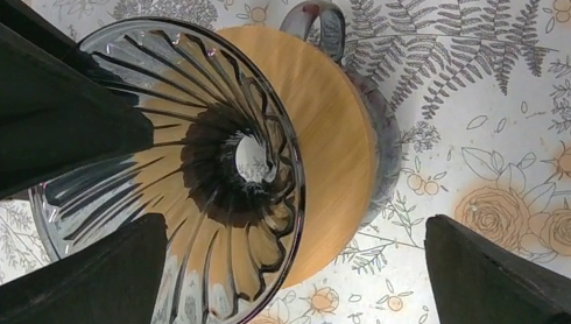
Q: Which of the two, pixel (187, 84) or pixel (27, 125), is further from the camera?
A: pixel (187, 84)
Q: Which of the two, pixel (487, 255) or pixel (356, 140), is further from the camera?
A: pixel (356, 140)
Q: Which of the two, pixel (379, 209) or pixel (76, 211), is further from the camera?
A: pixel (379, 209)
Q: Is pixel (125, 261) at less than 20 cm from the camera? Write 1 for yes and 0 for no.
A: 1
